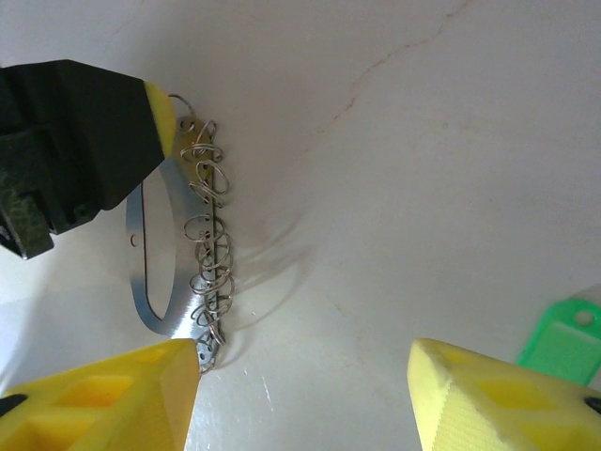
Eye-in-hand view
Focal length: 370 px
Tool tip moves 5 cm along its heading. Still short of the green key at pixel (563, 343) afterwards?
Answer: no
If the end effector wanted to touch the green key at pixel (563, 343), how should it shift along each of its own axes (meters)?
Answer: 0.095 to the right, 0.026 down, 0.032 forward
